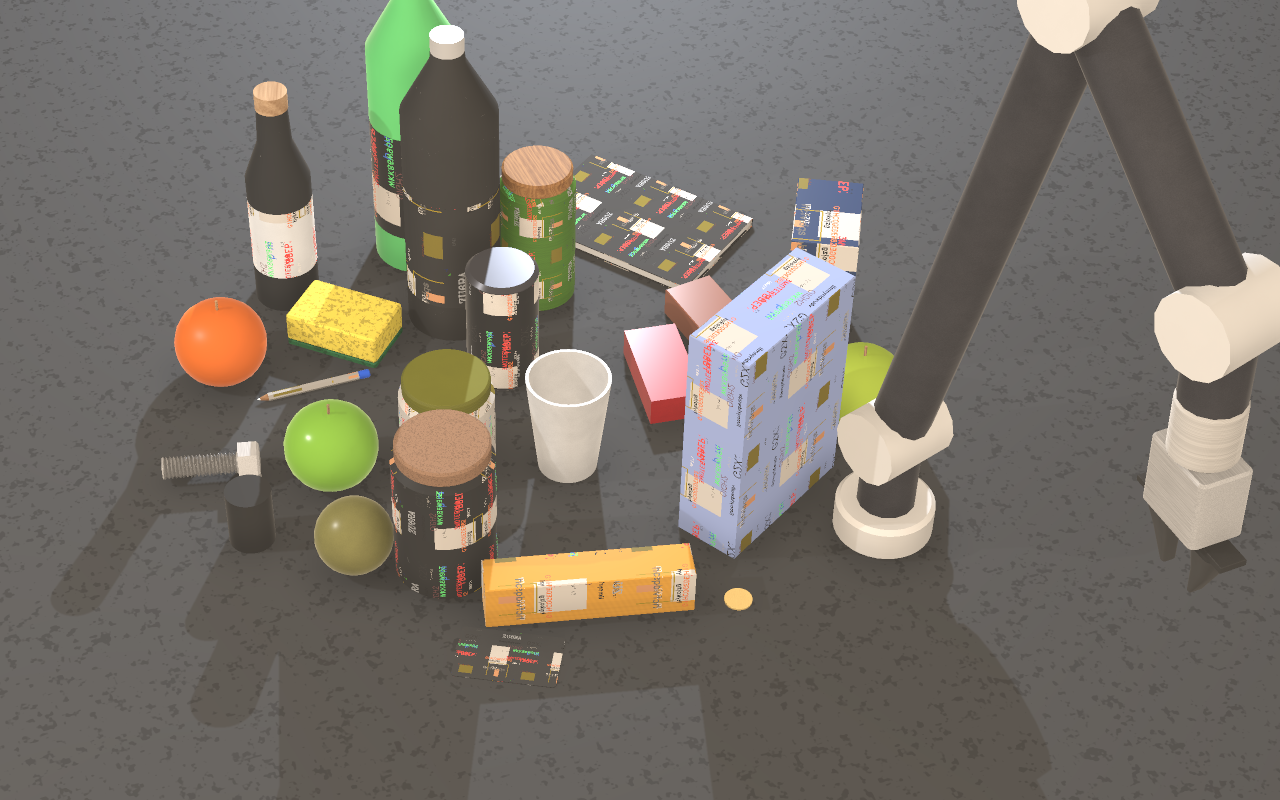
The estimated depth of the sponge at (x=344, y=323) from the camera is 2.17m.
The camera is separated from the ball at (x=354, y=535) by 1.94m.
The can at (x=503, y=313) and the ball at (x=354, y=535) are 0.27m apart.
